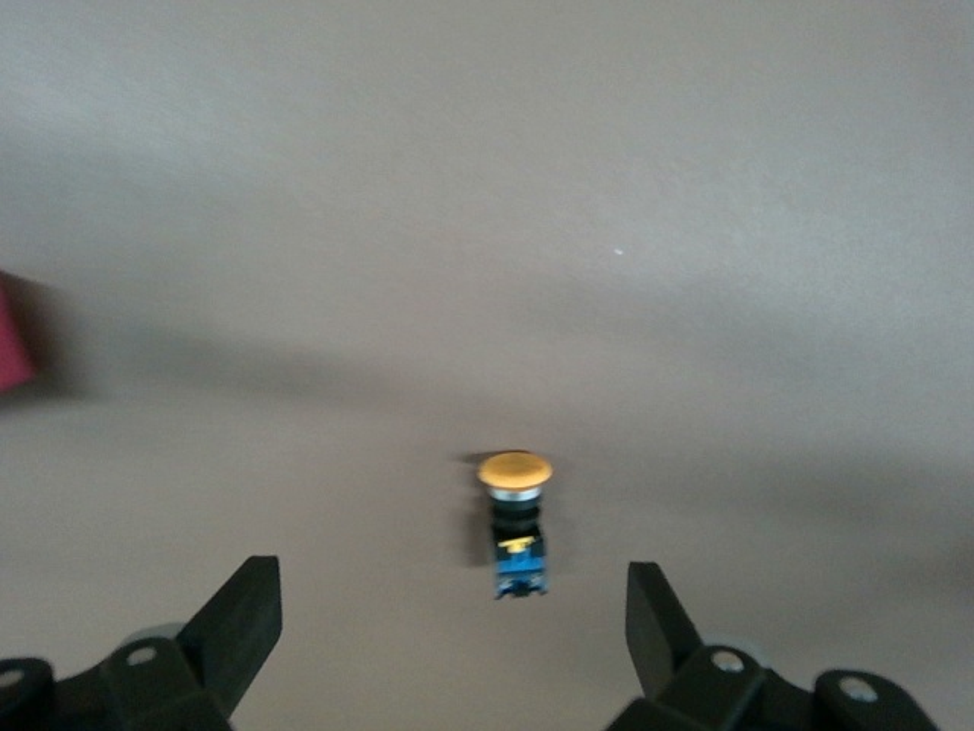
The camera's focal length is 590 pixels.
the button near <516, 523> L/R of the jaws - Right
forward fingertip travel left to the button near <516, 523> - 15.6cm
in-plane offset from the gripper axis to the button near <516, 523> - Right 2.4cm, then down 3.4cm
